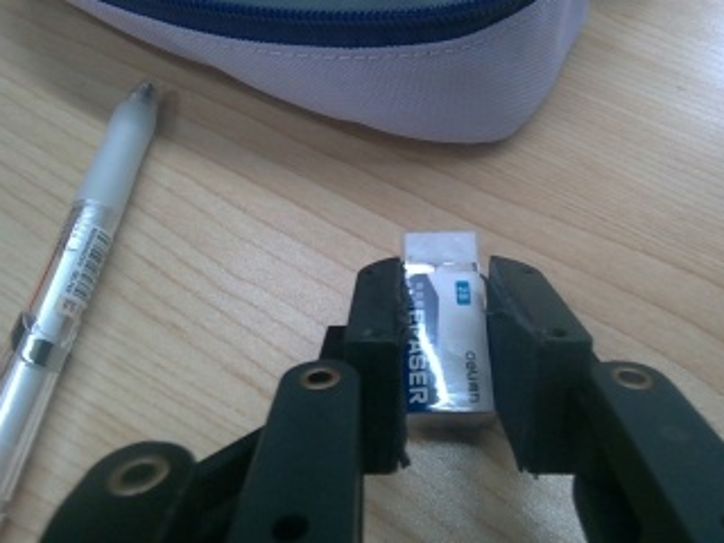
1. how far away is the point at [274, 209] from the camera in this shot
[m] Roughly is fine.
0.14 m
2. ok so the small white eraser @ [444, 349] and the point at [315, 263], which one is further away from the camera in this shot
the point at [315, 263]
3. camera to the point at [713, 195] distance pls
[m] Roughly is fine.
0.13 m
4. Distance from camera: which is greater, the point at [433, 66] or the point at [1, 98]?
the point at [1, 98]
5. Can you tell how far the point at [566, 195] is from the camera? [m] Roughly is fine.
0.13 m
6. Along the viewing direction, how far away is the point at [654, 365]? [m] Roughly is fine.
0.10 m
